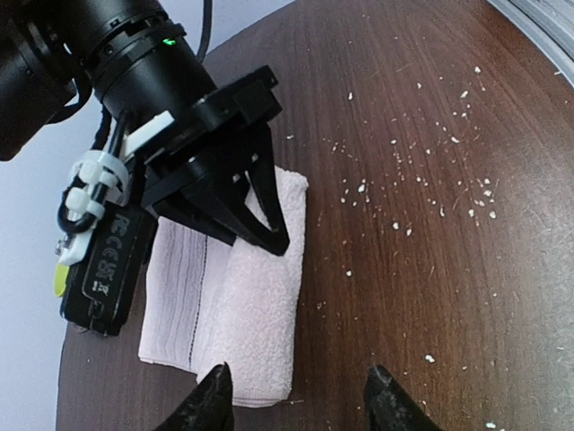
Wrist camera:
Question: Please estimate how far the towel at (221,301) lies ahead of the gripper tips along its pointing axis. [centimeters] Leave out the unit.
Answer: 6.5

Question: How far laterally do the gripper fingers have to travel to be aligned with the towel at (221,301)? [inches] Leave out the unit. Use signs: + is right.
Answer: -1.7

